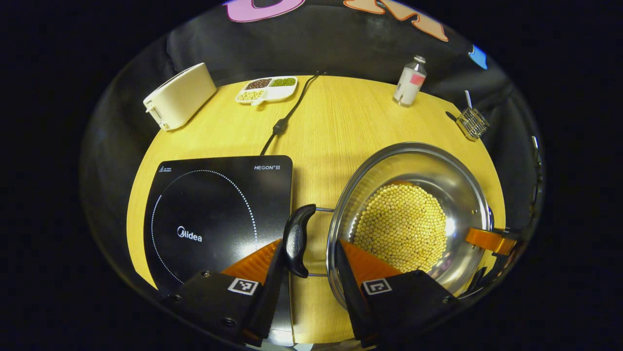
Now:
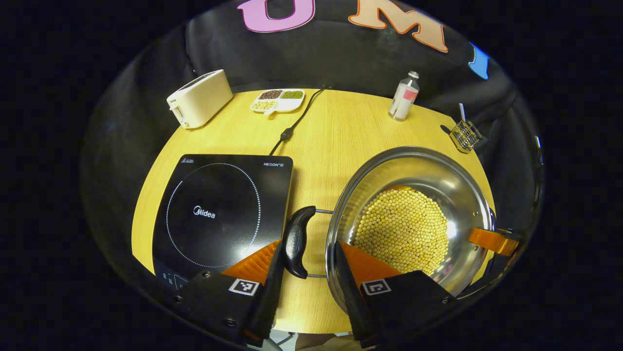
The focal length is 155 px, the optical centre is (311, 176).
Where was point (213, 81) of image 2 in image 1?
[193, 77]
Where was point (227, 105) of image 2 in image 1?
[209, 100]
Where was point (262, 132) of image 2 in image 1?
[251, 126]
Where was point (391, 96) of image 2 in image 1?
[395, 81]
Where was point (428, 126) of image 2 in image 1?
[434, 112]
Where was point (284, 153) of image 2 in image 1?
[279, 149]
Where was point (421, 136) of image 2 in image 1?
[429, 123]
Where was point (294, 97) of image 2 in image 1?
[286, 85]
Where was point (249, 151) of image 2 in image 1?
[236, 150]
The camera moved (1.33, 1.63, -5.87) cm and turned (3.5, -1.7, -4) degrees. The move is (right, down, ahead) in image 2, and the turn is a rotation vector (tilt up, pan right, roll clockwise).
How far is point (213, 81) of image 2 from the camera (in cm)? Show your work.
Same point in image 1: (193, 77)
Lens distortion: too large to triangulate
Depth ≈ 33.9 cm
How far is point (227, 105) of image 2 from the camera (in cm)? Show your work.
Same point in image 1: (209, 100)
Lens distortion: too large to triangulate
Depth ≈ 46.2 cm
